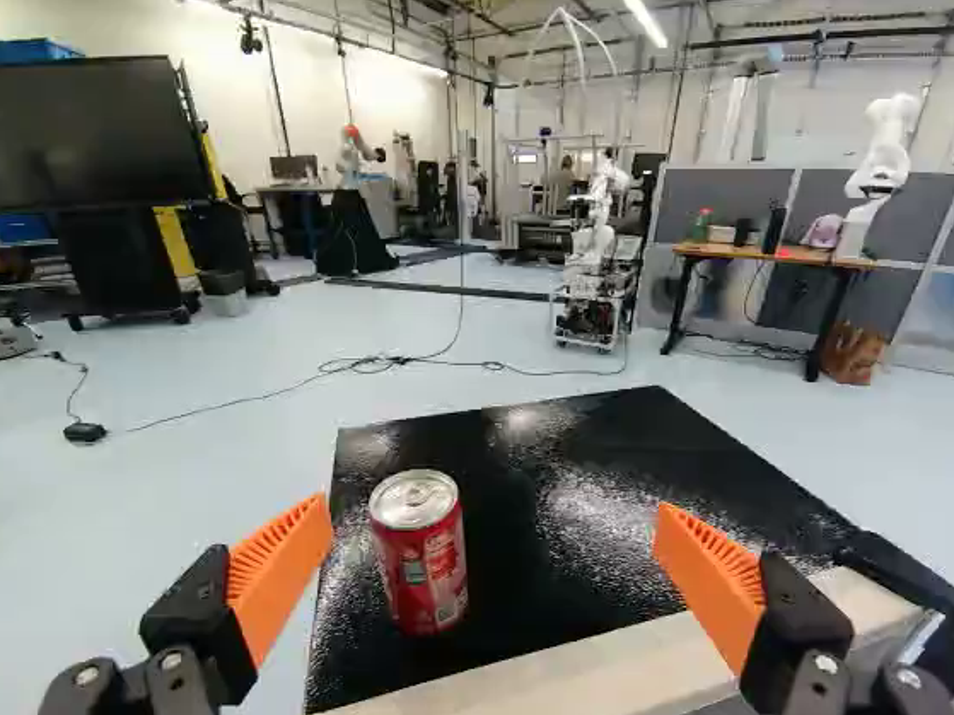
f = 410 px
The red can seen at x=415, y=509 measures 5.4 cm across.
